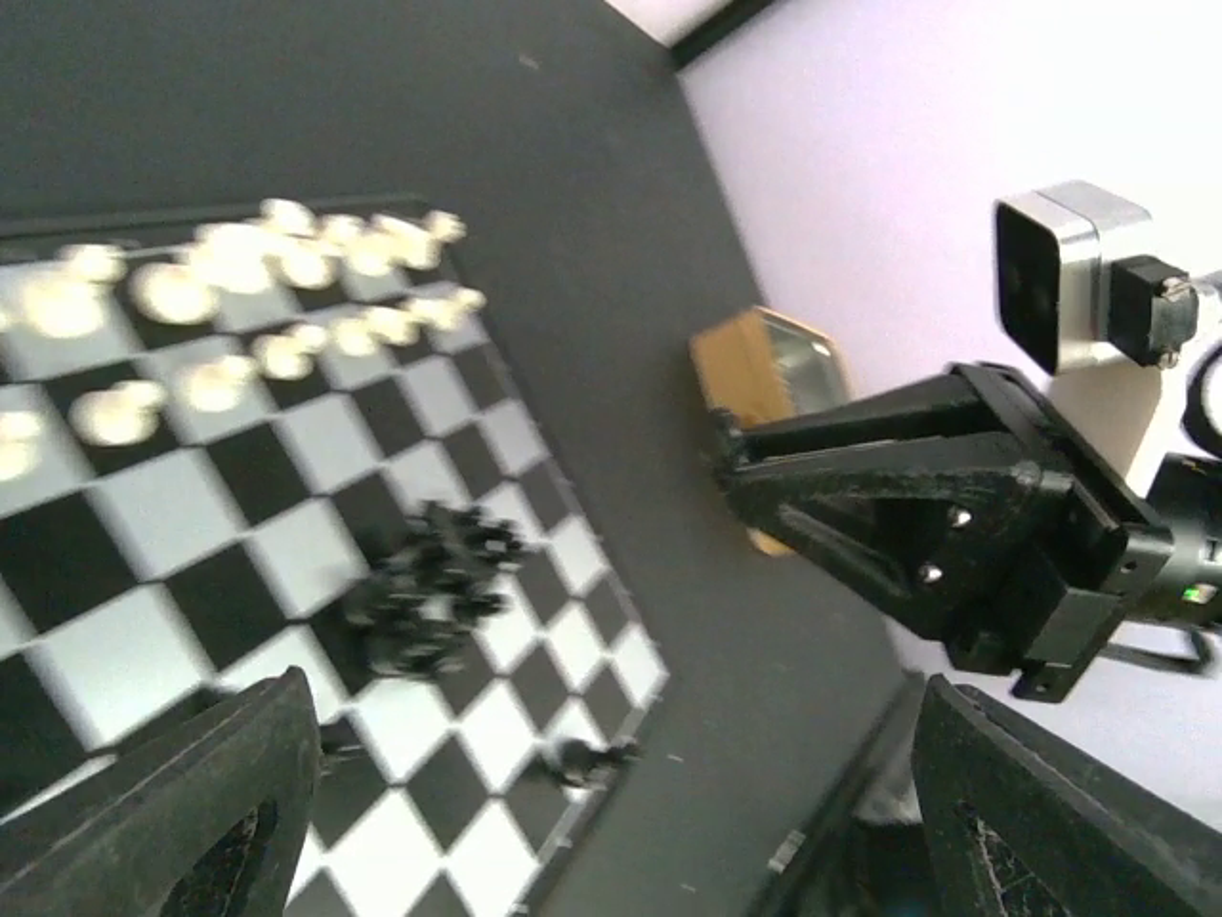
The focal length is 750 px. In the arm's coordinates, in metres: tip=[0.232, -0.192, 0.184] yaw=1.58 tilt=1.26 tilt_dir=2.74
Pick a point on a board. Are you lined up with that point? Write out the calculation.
Board: at (180, 564)
Where the gripper would land if lowered vertically: (111, 838)
Error right in the picture ≈ -0.007 m (measured parallel to the ground, though from here the point appears right of the landing spot)
Error up in the picture ≈ 0.072 m
Picture right, in the arm's axes = (cos(yaw), sin(yaw)) = (cos(1.58), sin(1.58)) = (-0.009, 1.000)
Picture up, in the arm's axes = (-sin(yaw), cos(yaw)) = (-1.000, -0.009)
Move = error right × picture right + error up × picture up = -0.007 × (-0.009, 1.000) + 0.072 × (-1.000, -0.009) = (-0.072, -0.008) m
Goal = tip + move = (0.232, -0.192) + (-0.072, -0.008) = (0.160, -0.200) m
Distance to move = √((-0.072)² + (-0.008)²) = 0.072 m
Lined up (within 0.02 m)? 0.072 ≥ 0.02, so no
